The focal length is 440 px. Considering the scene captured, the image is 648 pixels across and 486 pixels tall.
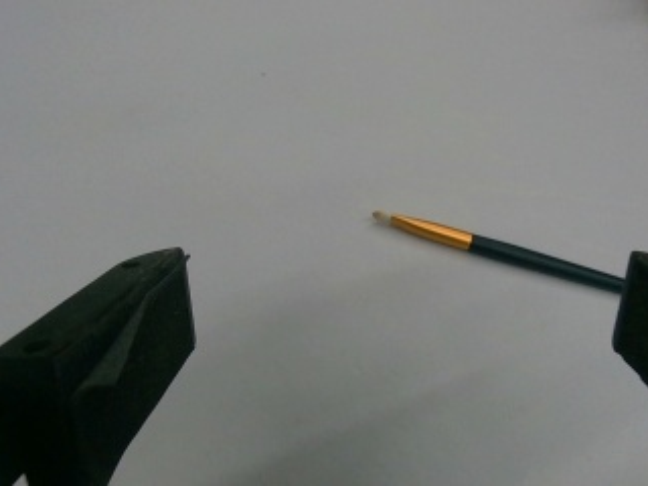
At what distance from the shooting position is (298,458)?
0.142 m

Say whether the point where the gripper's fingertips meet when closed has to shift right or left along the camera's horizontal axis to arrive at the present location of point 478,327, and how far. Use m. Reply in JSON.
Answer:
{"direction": "right", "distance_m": 0.041}

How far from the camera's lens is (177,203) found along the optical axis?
197 millimetres

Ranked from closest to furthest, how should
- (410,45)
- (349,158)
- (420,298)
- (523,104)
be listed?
1. (420,298)
2. (349,158)
3. (523,104)
4. (410,45)

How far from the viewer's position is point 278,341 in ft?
0.537

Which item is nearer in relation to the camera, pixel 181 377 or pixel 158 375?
pixel 158 375

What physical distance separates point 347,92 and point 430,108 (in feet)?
0.152

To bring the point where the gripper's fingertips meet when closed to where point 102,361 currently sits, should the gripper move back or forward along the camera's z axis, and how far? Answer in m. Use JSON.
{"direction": "back", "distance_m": 0.047}

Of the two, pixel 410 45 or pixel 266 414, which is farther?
pixel 410 45

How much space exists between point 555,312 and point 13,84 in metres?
0.282

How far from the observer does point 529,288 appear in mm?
176

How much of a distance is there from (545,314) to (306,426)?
10.3cm

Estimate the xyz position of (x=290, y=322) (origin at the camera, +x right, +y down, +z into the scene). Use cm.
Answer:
(-1.2, 3.0, 16.8)

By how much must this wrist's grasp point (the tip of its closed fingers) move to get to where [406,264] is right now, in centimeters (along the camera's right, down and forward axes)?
(1.5, 0.1, 7.0)

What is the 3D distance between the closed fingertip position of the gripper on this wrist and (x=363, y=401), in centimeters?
6.2

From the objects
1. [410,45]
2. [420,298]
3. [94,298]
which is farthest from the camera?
[410,45]

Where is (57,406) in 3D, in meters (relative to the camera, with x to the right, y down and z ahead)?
(-0.034, 0.021, 0.058)

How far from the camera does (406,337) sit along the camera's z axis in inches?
6.49

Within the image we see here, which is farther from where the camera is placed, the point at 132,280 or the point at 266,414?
the point at 266,414

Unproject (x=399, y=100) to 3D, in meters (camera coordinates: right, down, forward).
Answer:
(0.042, -0.078, 0.239)

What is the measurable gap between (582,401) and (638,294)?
0.092 m

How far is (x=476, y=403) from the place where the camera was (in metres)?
0.151

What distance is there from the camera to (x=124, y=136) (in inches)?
8.59

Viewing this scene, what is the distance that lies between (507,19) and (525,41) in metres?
0.026

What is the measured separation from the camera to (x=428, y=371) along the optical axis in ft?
0.517

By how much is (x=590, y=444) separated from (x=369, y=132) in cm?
16.5

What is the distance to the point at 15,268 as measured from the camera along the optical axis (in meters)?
0.179
